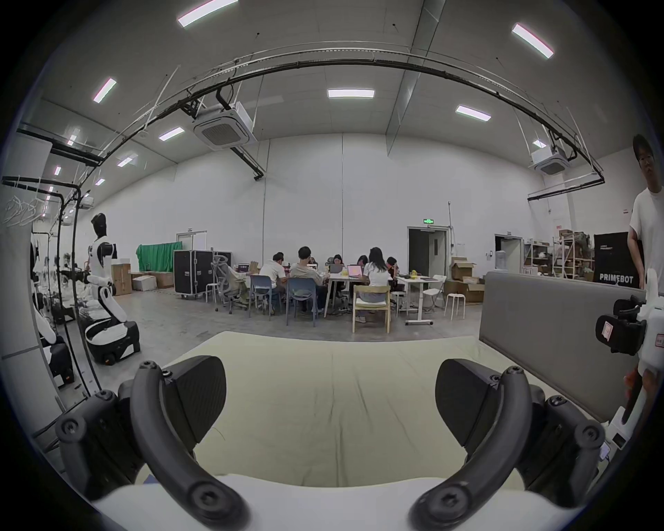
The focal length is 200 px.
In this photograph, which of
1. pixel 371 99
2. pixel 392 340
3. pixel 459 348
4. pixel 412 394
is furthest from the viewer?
pixel 371 99

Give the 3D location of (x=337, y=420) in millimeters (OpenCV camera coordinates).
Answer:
(18, 565, 575)

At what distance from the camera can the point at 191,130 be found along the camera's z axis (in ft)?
7.578

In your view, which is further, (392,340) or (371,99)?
(371,99)

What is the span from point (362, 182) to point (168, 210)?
8.135 m

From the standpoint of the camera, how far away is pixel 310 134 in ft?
19.734

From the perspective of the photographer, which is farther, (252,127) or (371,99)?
(371,99)

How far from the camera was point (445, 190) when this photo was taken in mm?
5817

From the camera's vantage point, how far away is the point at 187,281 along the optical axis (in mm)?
4210

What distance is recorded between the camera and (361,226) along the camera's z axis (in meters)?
6.038

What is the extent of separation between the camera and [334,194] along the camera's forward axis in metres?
6.047

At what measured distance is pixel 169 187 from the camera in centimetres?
638.7

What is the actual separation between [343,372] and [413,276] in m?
2.710

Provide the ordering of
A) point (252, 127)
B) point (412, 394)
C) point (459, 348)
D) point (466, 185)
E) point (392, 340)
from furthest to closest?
point (466, 185)
point (252, 127)
point (392, 340)
point (459, 348)
point (412, 394)

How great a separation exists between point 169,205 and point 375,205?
854.2 cm

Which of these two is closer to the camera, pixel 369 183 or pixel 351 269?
pixel 351 269

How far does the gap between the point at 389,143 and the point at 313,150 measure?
2.586m

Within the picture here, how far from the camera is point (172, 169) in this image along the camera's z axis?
20.756ft

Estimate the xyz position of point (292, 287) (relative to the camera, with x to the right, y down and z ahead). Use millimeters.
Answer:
(-640, 343, 3149)

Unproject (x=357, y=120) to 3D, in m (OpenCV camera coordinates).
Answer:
(0.808, -4.739, 5.208)

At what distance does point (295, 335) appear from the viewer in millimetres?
2697

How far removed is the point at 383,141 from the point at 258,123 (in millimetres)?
4307

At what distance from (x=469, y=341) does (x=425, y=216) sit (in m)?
5.621
